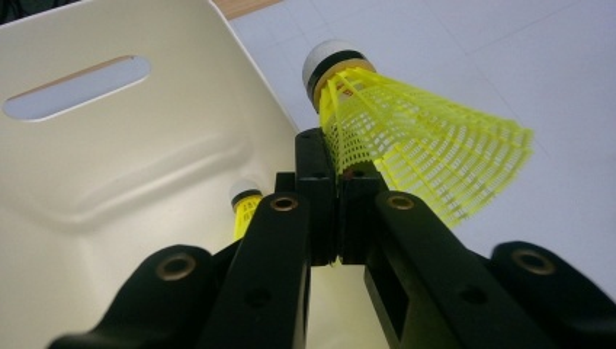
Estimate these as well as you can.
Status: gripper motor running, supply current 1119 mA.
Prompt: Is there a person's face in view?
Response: No, there is no face in view.

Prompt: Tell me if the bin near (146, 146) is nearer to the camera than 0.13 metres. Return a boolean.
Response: false

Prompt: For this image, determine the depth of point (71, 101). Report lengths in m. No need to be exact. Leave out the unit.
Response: 0.30

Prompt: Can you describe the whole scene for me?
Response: A black gripper reaches in from the bottom of the view, holding a yellow netted shuttlecock with a white tip and a dark band. On the left is a cream plastic bin with a slot-shaped handle hole, and a second yellow shuttlecock is partly hidden behind the gripper. A pale, whitish surface lies to the right.

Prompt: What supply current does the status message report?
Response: 1119 mA

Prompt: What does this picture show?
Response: A black robotic gripper holds a yellow shuttlecock above a cream-coloured plastic bin, with another shuttlecock partly visible below.

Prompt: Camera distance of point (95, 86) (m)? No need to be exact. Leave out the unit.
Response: 0.30

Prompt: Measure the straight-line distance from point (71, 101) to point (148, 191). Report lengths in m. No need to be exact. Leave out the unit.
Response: 0.12

